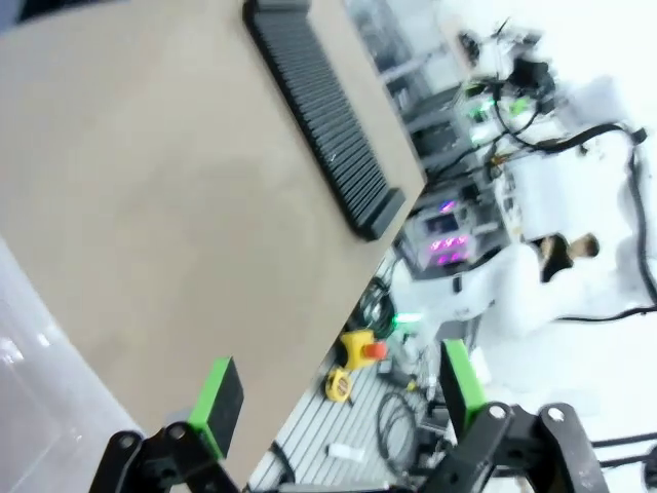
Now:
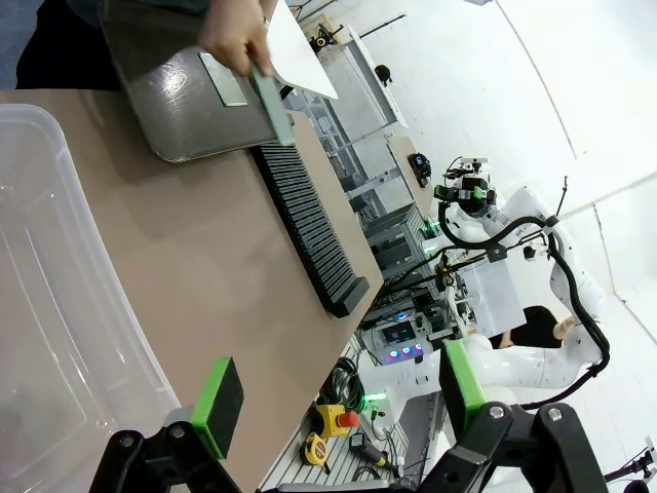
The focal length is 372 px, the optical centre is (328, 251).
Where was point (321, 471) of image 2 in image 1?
[344, 405]
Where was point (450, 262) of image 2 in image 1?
[498, 151]
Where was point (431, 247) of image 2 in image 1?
[479, 135]
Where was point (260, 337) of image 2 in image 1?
[263, 285]
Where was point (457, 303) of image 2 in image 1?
[504, 198]
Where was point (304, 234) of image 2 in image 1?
[323, 144]
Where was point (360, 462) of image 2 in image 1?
[388, 387]
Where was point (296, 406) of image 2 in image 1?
[308, 358]
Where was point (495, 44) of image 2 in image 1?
out of view
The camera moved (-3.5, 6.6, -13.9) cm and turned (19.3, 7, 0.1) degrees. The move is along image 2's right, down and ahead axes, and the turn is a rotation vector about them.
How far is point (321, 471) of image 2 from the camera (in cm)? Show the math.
In image 1: (344, 405)
Lens distortion: too large to triangulate
Estimated depth ≈ 76.4 cm
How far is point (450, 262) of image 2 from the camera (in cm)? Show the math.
In image 1: (498, 151)
Lens distortion: too large to triangulate
Estimated depth ≈ 274.2 cm
